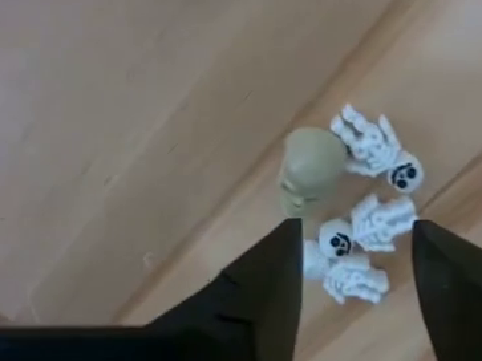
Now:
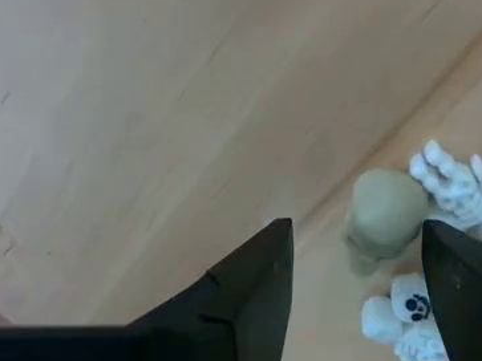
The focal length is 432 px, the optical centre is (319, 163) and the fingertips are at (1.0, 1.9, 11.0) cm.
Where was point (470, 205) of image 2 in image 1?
[379, 154]
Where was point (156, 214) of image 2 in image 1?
[110, 175]
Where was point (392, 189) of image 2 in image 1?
[317, 144]
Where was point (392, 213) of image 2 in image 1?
[318, 163]
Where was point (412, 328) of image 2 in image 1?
[337, 263]
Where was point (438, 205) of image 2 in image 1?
[354, 155]
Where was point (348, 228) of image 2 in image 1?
[282, 176]
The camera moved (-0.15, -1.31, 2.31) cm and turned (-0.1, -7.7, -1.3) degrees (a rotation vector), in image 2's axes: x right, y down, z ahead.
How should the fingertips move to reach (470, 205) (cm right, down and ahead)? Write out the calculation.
Match in image 1: (379, 154)
Lens distortion: small
Without the rotation = (379, 154) rotated by (0.1, 7.7, 1.3) degrees = (440, 155)
Disparity in y = 155 − 205 = -50 px
Pixels from centre = 155 − 163 = -8 px
Depth = (focal length × move down − pixels from centre × move ahead) ÷ disparity = (432 × (-1.31) − (-8) × 2.31) ÷ (-50) = (-565.92 − (-18.48)) ÷ (-50) = -547.44 ÷ (-50) = 10.9 cm
Right of the camera = (x − centre x) × depth ÷ focal length = (470 − 319) × 10.9 ÷ 432 = 3.8 cm
Down from the camera = (y − centre y) × depth ÷ focal length = (205 − 163) × 10.9 ÷ 432 = 1.1 cm
From the fingertips = (right, down, depth) − fingertips = (3.8, 1.1, 10.9) − (1.0, 1.9, 11.0) = (2.8, -0.8, -0.1) cm
Would the fingertips close on that exact spot? maybe
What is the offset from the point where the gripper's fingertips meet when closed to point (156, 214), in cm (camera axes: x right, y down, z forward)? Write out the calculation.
Match in image 1: (110, 175)
Lens distortion: small
Without the rotation = (110, 175) rotated by (0.1, 7.7, 1.3) degrees = (177, 170)
Disparity in y = 170 − 214 = -44 px
Pixels from centre = 170 − 163 = 7 px
Depth = (focal length × move down − pixels from centre × move ahead) ÷ disparity = (432 × (-1.31) − 7 × 2.31) ÷ (-44) = (-565.92 − 16.17) ÷ (-44) = -582.09 ÷ (-44) = 13.2 cm
Right of the camera = (x − centre x) × depth ÷ focal length = (156 − 319) × 13.2 ÷ 432 = -5.0 cm
Down from the camera = (y − centre y) × depth ÷ focal length = (214 − 163) × 13.2 ÷ 432 = 1.6 cm
From the fingertips = (right, down, depth) − fingertips = (-5.0, 1.6, 13.2) − (1.0, 1.9, 11.0) = (-6.0, -0.3, 2.2) cm
Would the fingertips close on that exact spot? no
